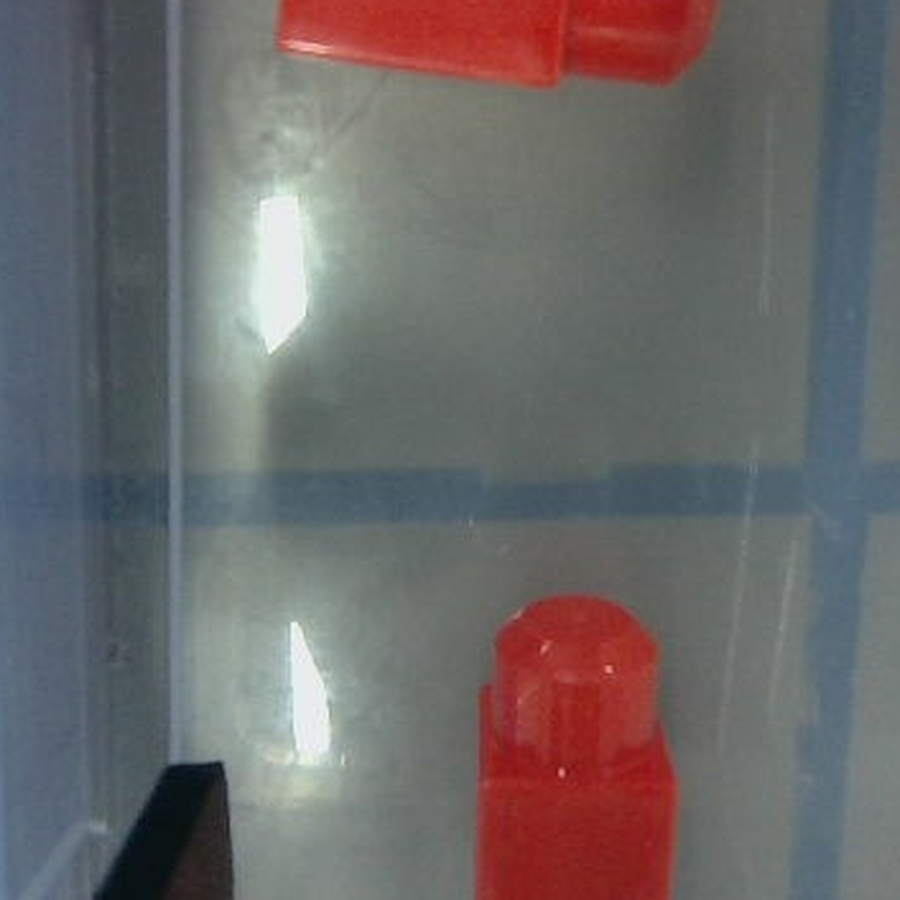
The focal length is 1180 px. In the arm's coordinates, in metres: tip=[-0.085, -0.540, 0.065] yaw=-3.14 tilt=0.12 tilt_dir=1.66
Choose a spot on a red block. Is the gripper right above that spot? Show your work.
Red block: pixel (577, 791)
Spot straight below the gripper: (553, 640)
Offset right in the image ≈ 0.003 m
Offset up in the image ≈ -0.021 m
Image right, in the arm's axes = (cos(yaw), sin(yaw)) = (cos(-3.14), sin(-3.14)) = (-1.000, -0.002)
Image up, in the arm's axes = (-sin(yaw), cos(yaw)) = (0.002, -1.000)
Move = offset right * image right + offset up * image up = 0.003 * (-1.000, -0.002) + (-0.021) * (0.002, -1.000) = (-0.003, 0.021) m
Goal = tip + move = (-0.085, -0.540) + (-0.003, 0.021) = (-0.088, -0.519) m
Length of the move = sqrt((-0.003)^2 + 0.021^2) = 0.021 m
Lined up (within 0.02 m)? 0.021 >= 0.02, so no
